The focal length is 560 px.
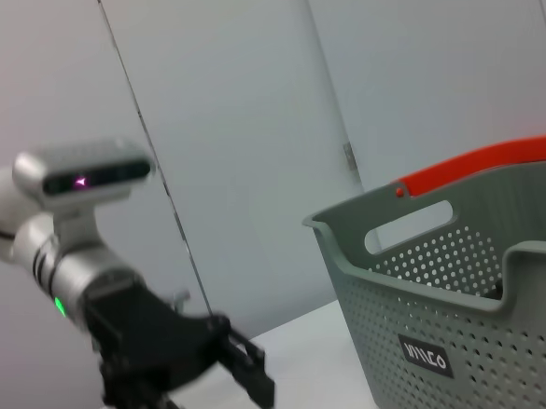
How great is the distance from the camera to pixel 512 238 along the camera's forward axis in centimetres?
60.6

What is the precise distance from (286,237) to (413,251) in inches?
14.00

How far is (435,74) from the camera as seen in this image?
2.273ft

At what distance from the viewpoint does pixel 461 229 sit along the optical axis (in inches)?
23.78

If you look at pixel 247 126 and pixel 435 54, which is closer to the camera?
pixel 435 54

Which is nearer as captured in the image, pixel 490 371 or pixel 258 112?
pixel 490 371

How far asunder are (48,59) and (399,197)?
1.840 feet

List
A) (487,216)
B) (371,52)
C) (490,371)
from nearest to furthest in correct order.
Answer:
1. (490,371)
2. (487,216)
3. (371,52)

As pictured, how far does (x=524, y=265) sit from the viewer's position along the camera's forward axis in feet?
0.893

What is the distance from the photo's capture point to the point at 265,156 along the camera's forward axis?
90.8 centimetres

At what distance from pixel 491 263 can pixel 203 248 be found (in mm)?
448

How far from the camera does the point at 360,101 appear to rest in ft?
2.782

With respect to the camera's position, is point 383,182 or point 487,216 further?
point 383,182

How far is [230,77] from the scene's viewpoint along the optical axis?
89.0 cm

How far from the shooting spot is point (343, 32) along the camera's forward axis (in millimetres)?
834

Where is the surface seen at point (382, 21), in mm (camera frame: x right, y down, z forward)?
(145, -243, 750)

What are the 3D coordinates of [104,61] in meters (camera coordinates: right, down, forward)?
(-0.251, -0.214, 0.852)

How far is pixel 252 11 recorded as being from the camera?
35.06 inches

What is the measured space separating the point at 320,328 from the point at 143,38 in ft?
1.655

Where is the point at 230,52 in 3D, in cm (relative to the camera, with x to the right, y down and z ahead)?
(-6.7, -23.8, 88.8)

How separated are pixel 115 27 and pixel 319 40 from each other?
12.26 inches

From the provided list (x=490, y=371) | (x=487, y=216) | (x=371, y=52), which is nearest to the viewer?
(x=490, y=371)

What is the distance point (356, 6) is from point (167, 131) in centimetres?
33.5
